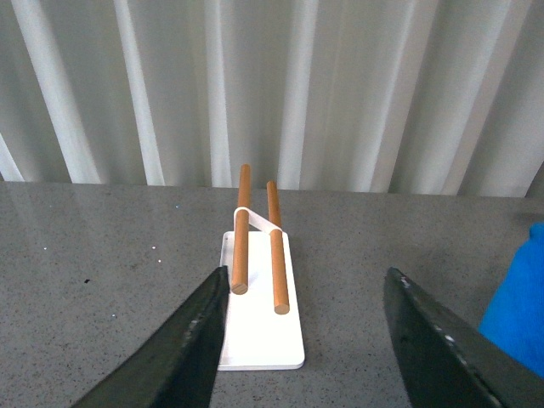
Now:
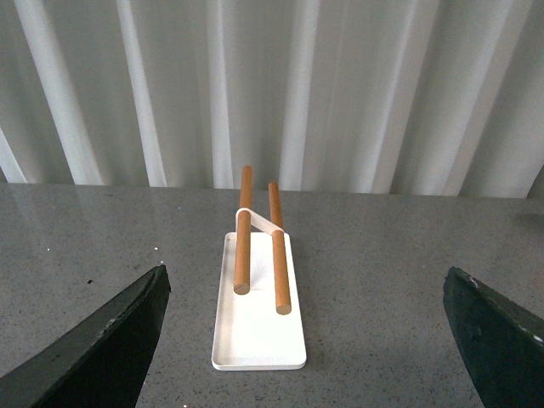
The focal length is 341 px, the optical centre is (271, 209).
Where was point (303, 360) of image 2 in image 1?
[302, 360]
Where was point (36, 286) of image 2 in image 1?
[32, 285]
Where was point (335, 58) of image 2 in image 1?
[334, 56]
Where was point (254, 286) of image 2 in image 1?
[252, 286]
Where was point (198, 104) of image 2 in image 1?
[196, 103]
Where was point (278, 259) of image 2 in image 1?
[276, 258]
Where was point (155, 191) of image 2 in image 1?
[153, 190]
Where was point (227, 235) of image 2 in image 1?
[225, 234]
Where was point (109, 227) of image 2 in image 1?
[106, 226]
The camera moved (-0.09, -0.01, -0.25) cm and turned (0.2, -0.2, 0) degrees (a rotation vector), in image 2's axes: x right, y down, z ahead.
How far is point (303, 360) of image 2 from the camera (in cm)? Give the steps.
Match in image 1: (302, 360)
Lens distortion: small
Without the rotation = (302, 360) rotated by (-0.2, 0.2, 0) degrees = (303, 361)
Shift in y = 361 - 360 = 1 px, too small to triangulate
Depth ≈ 38.3 cm
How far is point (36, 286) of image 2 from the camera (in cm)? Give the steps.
Match in image 1: (32, 285)
Lens distortion: small
Without the rotation = (32, 285) rotated by (-0.2, 0.2, 0) degrees = (34, 286)
Shift in x = 34 - 36 = -2 px, too small to triangulate
Depth ≈ 47.4 cm
